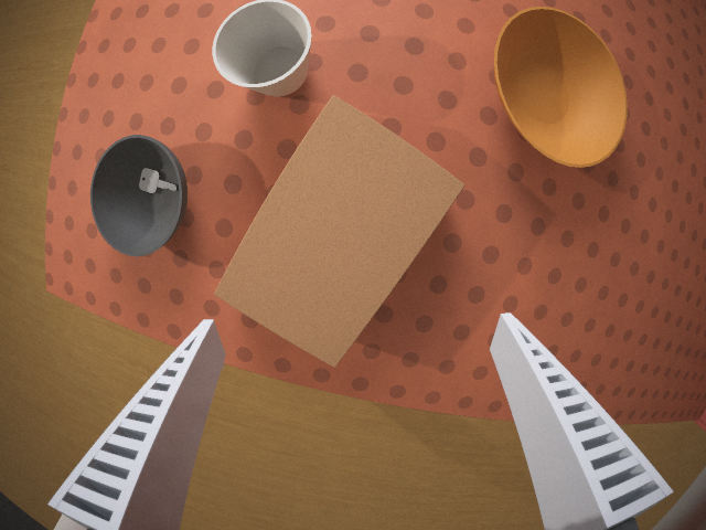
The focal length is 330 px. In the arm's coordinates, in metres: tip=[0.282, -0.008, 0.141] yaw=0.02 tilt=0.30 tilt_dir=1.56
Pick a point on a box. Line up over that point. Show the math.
Box: at (337, 232)
Going straight down, the gripper lands at: (353, 244)
Offset right in the picture ≈ -0.014 m
Offset up in the picture ≈ 0.010 m
Picture right, in the arm's axes = (cos(yaw), sin(yaw)) = (cos(0.02), sin(0.02)) = (1.000, 0.020)
Picture up, in the arm's axes = (-sin(yaw), cos(yaw)) = (-0.020, 1.000)
Move = offset right × picture right + offset up × picture up = -0.014 × (1.000, 0.020) + 0.010 × (-0.020, 1.000) = (-0.014, 0.010) m
Target = tip + move = (0.282, -0.008) + (-0.014, 0.010) = (0.268, 0.002) m
Length of the move = √((-0.014)² + 0.010²) = 0.017 m
Lined up already (within 0.02 m)? 0.017 < 0.02, so yes
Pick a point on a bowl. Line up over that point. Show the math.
Bowl: at (131, 205)
Going straight down, the gripper lands at: (353, 244)
Offset right in the picture ≈ -0.253 m
Offset up in the picture ≈ 0.043 m
Picture right, in the arm's axes = (cos(yaw), sin(yaw)) = (cos(0.02), sin(0.02)) = (1.000, 0.020)
Picture up, in the arm's axes = (-sin(yaw), cos(yaw)) = (-0.020, 1.000)
Move = offset right × picture right + offset up × picture up = -0.253 × (1.000, 0.020) + 0.043 × (-0.020, 1.000) = (-0.254, 0.038) m
Target = tip + move = (0.282, -0.008) + (-0.254, 0.038) = (0.028, 0.030) m
Length of the move = √((-0.254)² + 0.038²) = 0.257 m
Lined up already (within 0.02 m)? 0.257 ≥ 0.02, so no
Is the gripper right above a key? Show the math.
Key: at (153, 181)
Going straight down, the gripper lands at: (353, 244)
Offset right in the picture ≈ -0.217 m
Offset up in the picture ≈ 0.066 m
Picture right, in the arm's axes = (cos(yaw), sin(yaw)) = (cos(0.02), sin(0.02)) = (1.000, 0.020)
Picture up, in the arm's axes = (-sin(yaw), cos(yaw)) = (-0.020, 1.000)
Move = offset right × picture right + offset up × picture up = -0.217 × (1.000, 0.020) + 0.066 × (-0.020, 1.000) = (-0.218, 0.062) m
Target = tip + move = (0.282, -0.008) + (-0.218, 0.062) = (0.064, 0.054) m
Length of the move = √((-0.218)² + 0.062²) = 0.227 m
Lined up (within 0.02 m)? 0.227 ≥ 0.02, so no
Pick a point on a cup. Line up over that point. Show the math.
Cup: at (264, 48)
Going straight down, the gripper lands at: (353, 244)
Offset right in the picture ≈ -0.085 m
Offset up in the picture ≈ 0.195 m
Picture right, in the arm's axes = (cos(yaw), sin(yaw)) = (cos(0.02), sin(0.02)) = (1.000, 0.020)
Picture up, in the arm's axes = (-sin(yaw), cos(yaw)) = (-0.020, 1.000)
Move = offset right × picture right + offset up × picture up = -0.085 × (1.000, 0.020) + 0.195 × (-0.020, 1.000) = (-0.089, 0.193) m
Target = tip + move = (0.282, -0.008) + (-0.089, 0.193) = (0.193, 0.185) m
Length of the move = √((-0.089)² + 0.193²) = 0.213 m
Lined up already (within 0.02 m)? 0.213 ≥ 0.02, so no
